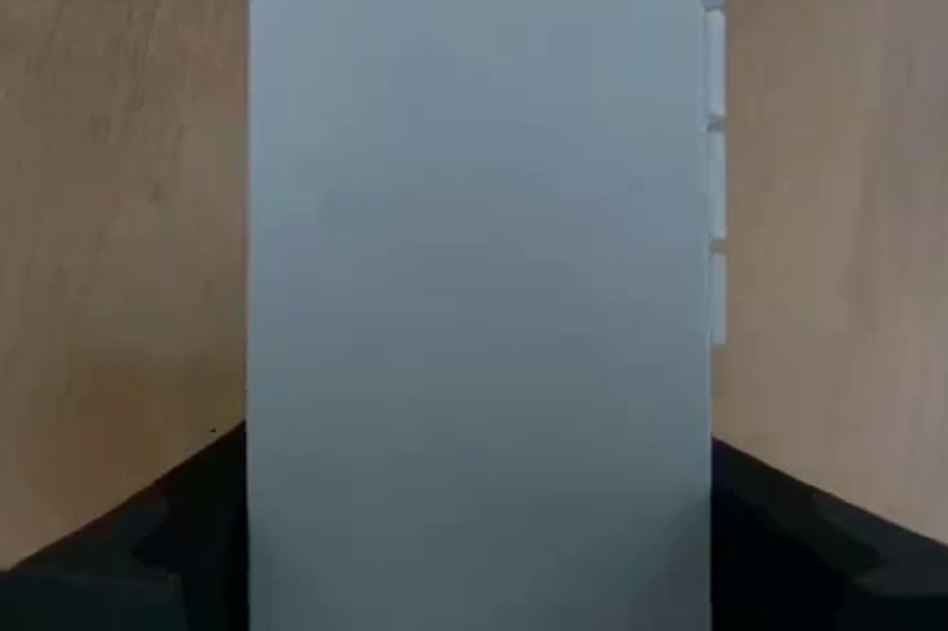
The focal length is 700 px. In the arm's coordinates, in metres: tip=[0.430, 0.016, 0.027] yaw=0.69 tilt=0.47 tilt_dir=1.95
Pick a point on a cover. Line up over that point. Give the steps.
Cover: at (474, 285)
Going straight down, the gripper lands at: (462, 424)
Offset right in the image ≈ -0.008 m
Offset up in the image ≈ 0.017 m
Image right, in the arm's axes = (cos(yaw), sin(yaw)) = (cos(0.69), sin(0.69)) = (0.771, 0.637)
Image up, in the arm's axes = (-sin(yaw), cos(yaw)) = (-0.637, 0.771)
Move = offset right × image right + offset up × image up = -0.008 × (0.771, 0.637) + 0.017 × (-0.637, 0.771) = (-0.017, 0.008) m
New position = tip + move = (0.430, 0.016) + (-0.017, 0.008) = (0.413, 0.024) m
Distance to move = √((-0.017)² + 0.008²) = 0.019 m
Lined up before the move (within 0.02 m)? 0.019 < 0.02, so yes
